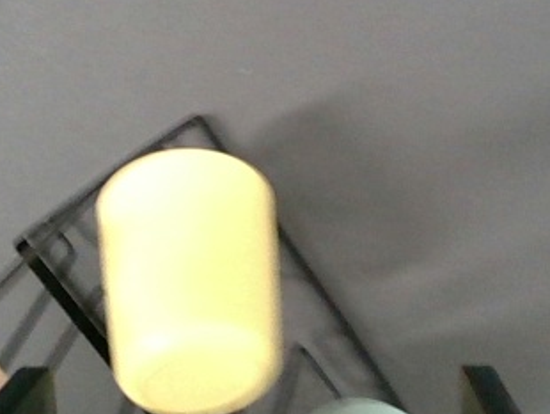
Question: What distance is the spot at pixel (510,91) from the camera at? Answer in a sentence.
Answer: Its depth is about 35.6 centimeters.

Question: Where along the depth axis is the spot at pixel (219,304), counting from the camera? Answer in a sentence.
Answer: The depth is 24.3 centimeters.

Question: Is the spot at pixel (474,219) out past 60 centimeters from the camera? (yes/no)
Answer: no

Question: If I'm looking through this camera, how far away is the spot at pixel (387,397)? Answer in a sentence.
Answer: Its depth is about 42.0 centimeters.

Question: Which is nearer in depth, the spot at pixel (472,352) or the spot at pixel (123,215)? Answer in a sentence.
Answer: Pretty sure it's the spot at pixel (123,215).

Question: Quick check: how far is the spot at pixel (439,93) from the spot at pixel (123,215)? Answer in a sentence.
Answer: It comes to 18.7 centimeters.

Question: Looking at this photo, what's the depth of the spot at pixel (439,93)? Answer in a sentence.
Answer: The spot at pixel (439,93) sits about 36.0 centimeters away.

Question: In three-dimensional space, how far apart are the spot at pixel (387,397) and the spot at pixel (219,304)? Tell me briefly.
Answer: approx 21.3 centimeters

